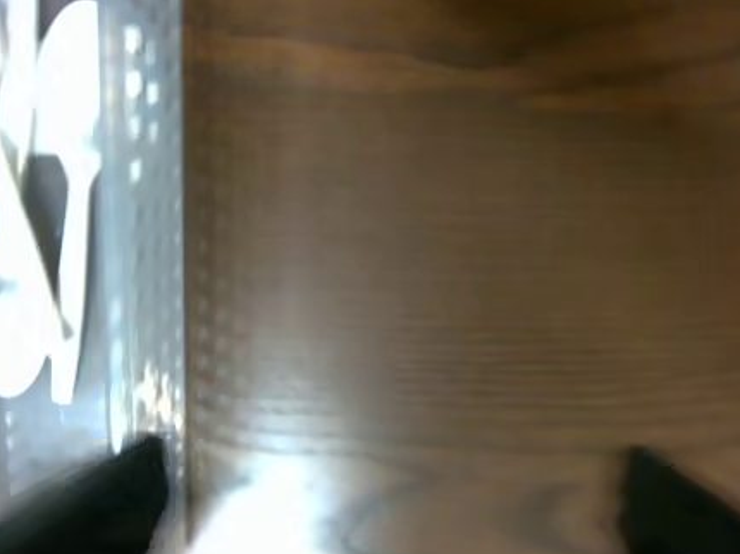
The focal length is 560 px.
[request] Determine the axial distance between the fingertips and the spoon @ (69, 80). No need to be exact. Use a full sentence.
[reply] Only counting the approach direction, the spoon @ (69, 80) is forward of the fingertip plane by 17 centimetres.
[request] what sideways move puts the gripper in line with the spoon @ (69, 80)? No need to be exact. Use a full sentence.
[reply] Lining my fingers up with the spoon @ (69, 80) takes a sideways move of 13 centimetres left.
[request] The spoon @ (69, 80): how far above or below the gripper axis, as the wrist camera sees it? No need to be exact. Use a full sentence.
[reply] Viewed through the wrist-mounted camera, the spoon @ (69, 80) is displaced vertically from the gripper's boresight by 5 centimetres up.
